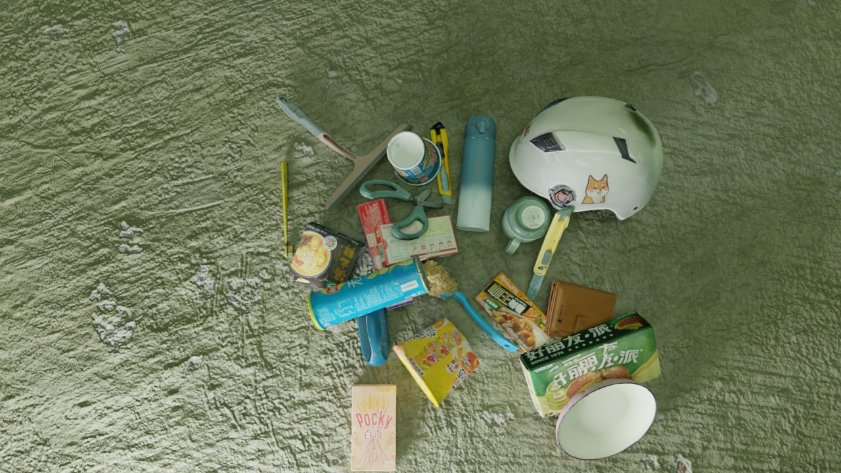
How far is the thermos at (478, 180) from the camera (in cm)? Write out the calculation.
Opposite edges: (482, 115), (472, 231)
Actual size parallel to the image plane ≈ 22.5 cm
Size in the image = √((482 - 472)² + (231 - 115)²) = 116 px
Focal length ≈ 600 px
Distance from the camera = focal length · actual size / size in the image = 600 · 22.5 / 116 = 116.4 cm
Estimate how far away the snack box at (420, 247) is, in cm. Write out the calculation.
Opposite edges: (368, 249), (454, 233)
Actual size parallel to the image plane ≈ 16.4 cm
Size in the image = √((454 - 368)² + (249 - 233)²) = 87 px
Distance from the camera = focal length · actual size / size in the image = 600 · 16.4 / 87 = 113.1 cm
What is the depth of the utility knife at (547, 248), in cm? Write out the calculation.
Opposite edges: (568, 206), (528, 297)
Actual size parallel to the image plane ≈ 18.4 cm
Size in the image = √((568 - 528)² + (297 - 206)²) = 99 px
Distance from the camera = focal length · actual size / size in the image = 600 · 18.4 / 99 = 111.5 cm
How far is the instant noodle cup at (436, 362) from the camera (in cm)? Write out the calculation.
Opposite edges: (394, 345), (439, 406)
Actual size parallel to the image plane ≈ 13.8 cm
Size in the image = √((439 - 394)² + (406 - 345)²) = 76 px
Distance from the camera = focal length · actual size / size in the image = 600 · 13.8 / 76 = 108.9 cm
